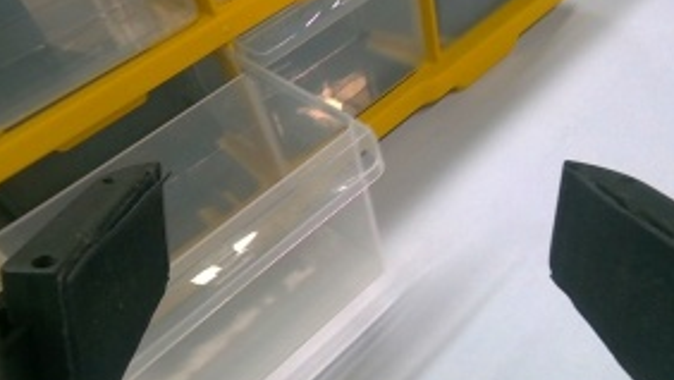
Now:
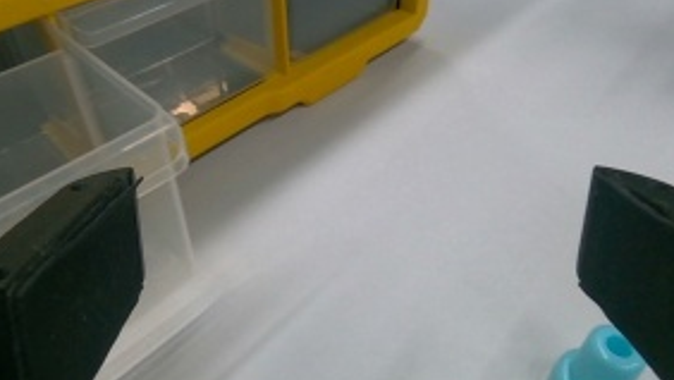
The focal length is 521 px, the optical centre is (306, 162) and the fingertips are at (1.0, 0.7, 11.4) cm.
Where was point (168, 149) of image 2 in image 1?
[363, 157]
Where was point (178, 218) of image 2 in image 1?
[369, 220]
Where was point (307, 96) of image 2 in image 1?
[461, 81]
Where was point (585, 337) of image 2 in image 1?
out of view
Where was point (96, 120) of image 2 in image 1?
[274, 132]
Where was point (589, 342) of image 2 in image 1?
out of view
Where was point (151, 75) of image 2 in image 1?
[303, 82]
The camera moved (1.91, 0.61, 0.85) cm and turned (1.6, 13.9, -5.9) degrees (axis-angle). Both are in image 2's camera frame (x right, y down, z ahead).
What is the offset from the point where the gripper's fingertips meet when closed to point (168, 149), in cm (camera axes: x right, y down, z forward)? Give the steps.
In image 1: (363, 157)
Lens distortion: small
Without the rotation = (363, 157) rotated by (-1.6, -13.9, 5.9) degrees = (236, 171)
Parallax in x = 236 − 168 = 68 px
Pixels from centre = 236 − 306 = -70 px
Depth = (focal length × move right − pixels from centre × move ahead) ÷ parallax = (521 × 1.91 − (-70) × 0.85) ÷ 68 = (995.11 − (-59.5)) ÷ 68 = 1054.61 ÷ 68 = 15.5 cm
Right of the camera = (x − centre x) × depth ÷ focal length = (168 − 306) × 15.5 ÷ 521 = -4.1 cm
Down from the camera = (y − centre y) × depth ÷ focal length = (149 − 162) × 15.5 ÷ 521 = -0.4 cm
Offset = (right, down, depth) − fingertips = (-4.1, -0.4, 15.5) − (1.0, 0.7, 11.4) = (-5.1, -1.1, 4.1) cm
Between the fingers? no
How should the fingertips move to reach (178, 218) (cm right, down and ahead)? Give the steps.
In image 1: (369, 220)
Lens distortion: small
Without the rotation = (369, 220) rotated by (-1.6, -13.9, 5.9) degrees = (235, 235)
Parallax in x = 235 − 178 = 57 px
Pixels from centre = 235 − 306 = -71 px
Depth = (focal length × move right − pixels from centre × move ahead) ÷ parallax = (521 × 1.91 − (-71) × 0.85) ÷ 57 = (995.11 − (-60.35)) ÷ 57 = 1055.46 ÷ 57 = 18.5 cm
Right of the camera = (x − centre x) × depth ÷ focal length = (178 − 306) × 18.5 ÷ 521 = -4.5 cm
Down from the camera = (y − centre y) × depth ÷ focal length = (218 − 162) × 18.5 ÷ 521 = 2.0 cm
Offset = (right, down, depth) − fingertips = (-4.5, 2.0, 18.5) − (1.0, 0.7, 11.4) = (-5.5, 1.3, 7.1) cm
Between the fingers? no
